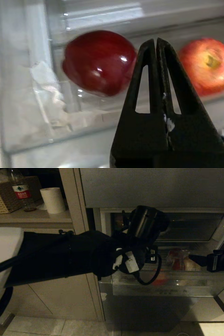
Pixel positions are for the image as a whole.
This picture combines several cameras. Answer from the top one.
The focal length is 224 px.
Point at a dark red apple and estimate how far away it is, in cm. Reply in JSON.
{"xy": [98, 61], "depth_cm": 24.4}
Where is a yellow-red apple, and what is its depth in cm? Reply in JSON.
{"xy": [207, 64], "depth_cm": 25.9}
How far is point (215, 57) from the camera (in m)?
0.26
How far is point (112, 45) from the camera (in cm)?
25.2
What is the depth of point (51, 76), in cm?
25.2
